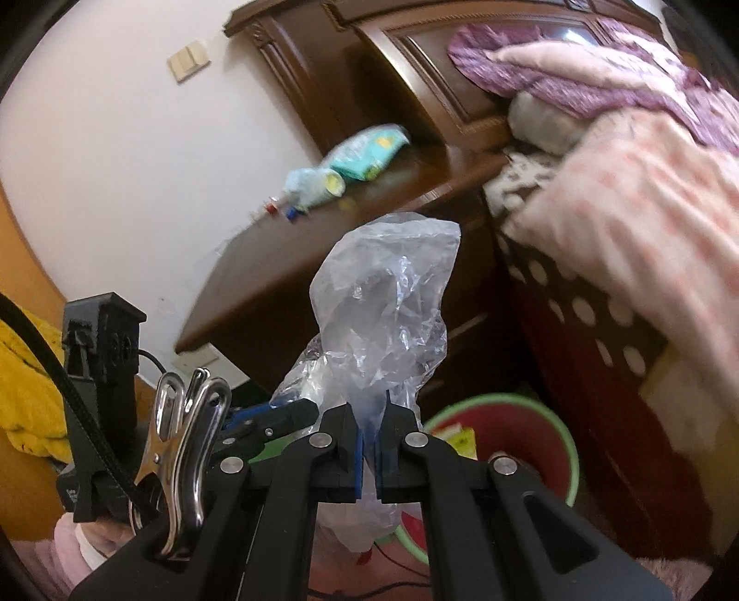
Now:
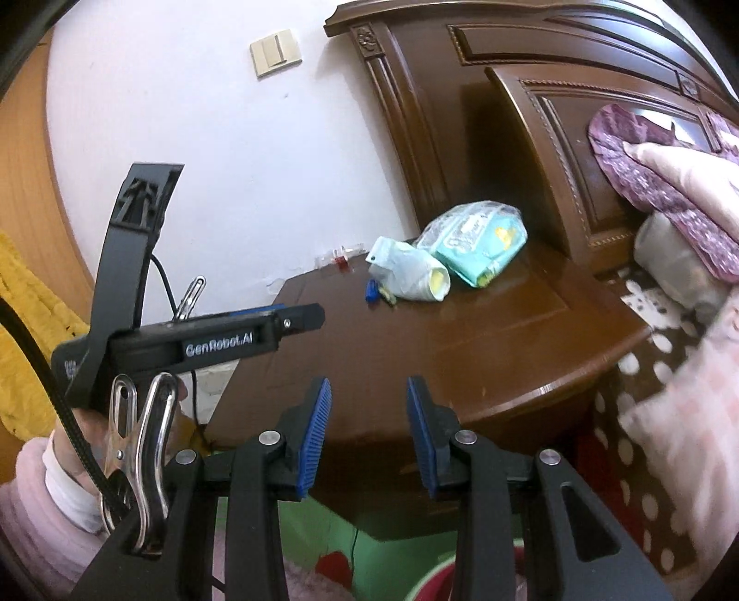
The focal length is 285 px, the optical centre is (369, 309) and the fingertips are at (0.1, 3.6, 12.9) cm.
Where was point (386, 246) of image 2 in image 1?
[296, 175]
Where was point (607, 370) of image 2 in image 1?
[479, 199]
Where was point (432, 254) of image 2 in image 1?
[328, 168]
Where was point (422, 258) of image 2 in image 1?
[320, 172]
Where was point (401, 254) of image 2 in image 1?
[306, 176]
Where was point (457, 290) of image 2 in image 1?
[352, 188]
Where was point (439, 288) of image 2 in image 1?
[335, 187]
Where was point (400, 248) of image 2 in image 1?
[305, 172]
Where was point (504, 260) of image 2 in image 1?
[385, 158]
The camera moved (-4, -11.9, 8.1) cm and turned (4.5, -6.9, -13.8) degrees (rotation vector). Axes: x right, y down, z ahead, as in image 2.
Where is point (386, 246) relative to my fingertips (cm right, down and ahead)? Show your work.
Same point in image 1: (296, 175)
Lens distortion: too large to triangulate
Estimated depth ~ 36.9 cm
Right of the camera ~ 2.3 cm
Down from the camera ~ -8.4 cm
Offset = (right, down, depth) - fingertips = (2.3, -8.4, 36.9) - (0.1, 3.6, 12.9) = (2.2, -12.0, 24.0) cm
Is that point where the fingertips would close? no
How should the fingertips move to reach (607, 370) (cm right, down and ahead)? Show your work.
Same point in image 1: (479, 199)
Lens distortion: too large to triangulate
Estimated depth ~ 16.8 cm
Right of the camera ~ 19.4 cm
Down from the camera ~ 4.9 cm
Offset = (right, down, depth) - fingertips = (19.4, 4.9, 16.8) - (0.1, 3.6, 12.9) = (19.3, 1.3, 3.9) cm
Is that point where the fingertips would close? no
